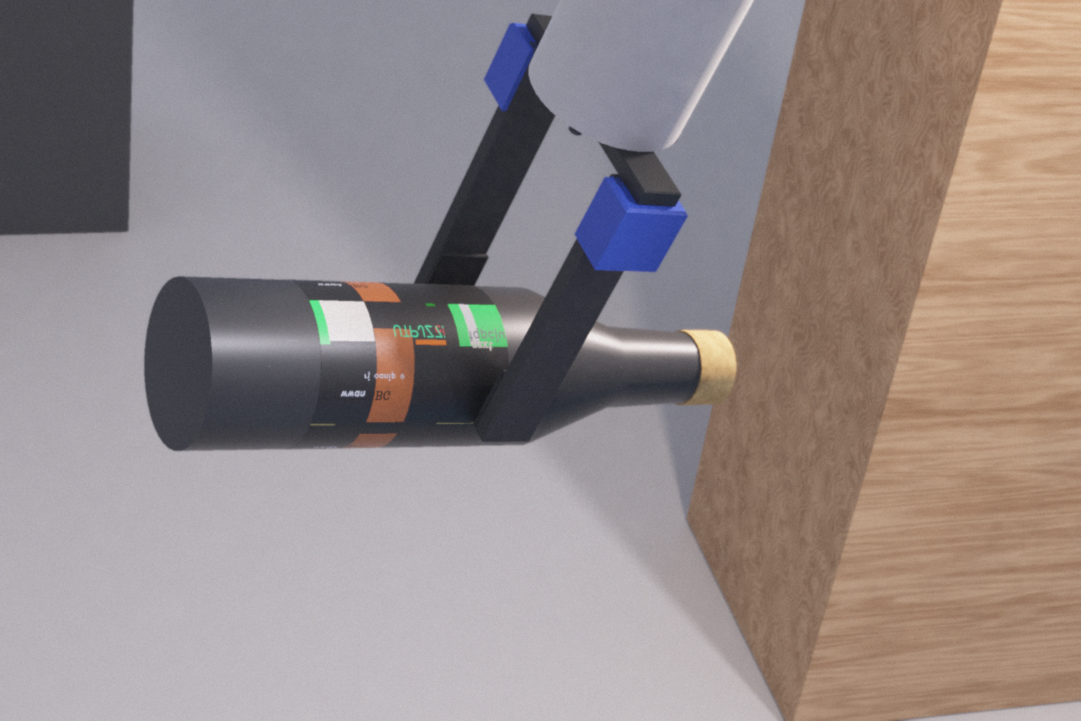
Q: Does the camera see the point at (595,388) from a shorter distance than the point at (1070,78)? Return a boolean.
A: true
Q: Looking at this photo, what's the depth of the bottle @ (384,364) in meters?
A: 0.70 m from the camera.
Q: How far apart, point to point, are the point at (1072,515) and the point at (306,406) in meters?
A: It's about 1.26 m.
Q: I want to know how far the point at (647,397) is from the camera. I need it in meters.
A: About 0.78 m.
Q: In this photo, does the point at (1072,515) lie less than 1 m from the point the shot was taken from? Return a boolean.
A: false
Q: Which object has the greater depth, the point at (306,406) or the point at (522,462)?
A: The farther one is the point at (522,462).
